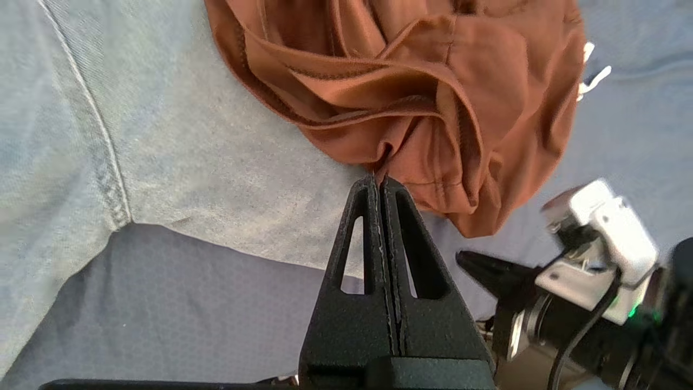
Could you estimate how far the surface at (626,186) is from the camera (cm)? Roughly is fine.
Approximately 57 cm.

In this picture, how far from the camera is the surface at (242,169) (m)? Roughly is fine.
Approximately 0.26 m.

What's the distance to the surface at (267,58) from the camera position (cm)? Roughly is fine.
Approximately 23 cm.

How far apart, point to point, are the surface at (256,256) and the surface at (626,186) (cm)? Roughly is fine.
Approximately 60 cm.

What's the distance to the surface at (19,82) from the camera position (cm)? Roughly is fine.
Approximately 19 cm.

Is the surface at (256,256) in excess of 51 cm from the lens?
No.

